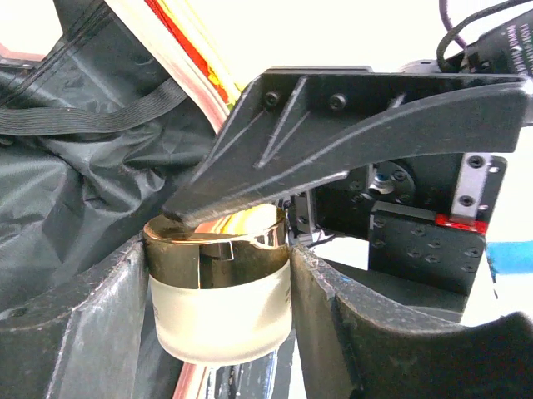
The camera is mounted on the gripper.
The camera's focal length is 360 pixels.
To stretch a string straight from the camera to one object, which needs the shorter string, the gold-lidded jar seen at (217, 263) or the luggage seen at (12, 207)? Format: JSON
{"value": "the gold-lidded jar"}
Which has fewer pixel columns between it and the image's right edge: the luggage seen at (12, 207) or the gold-lidded jar seen at (217, 263)? Format: JSON
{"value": "the gold-lidded jar"}
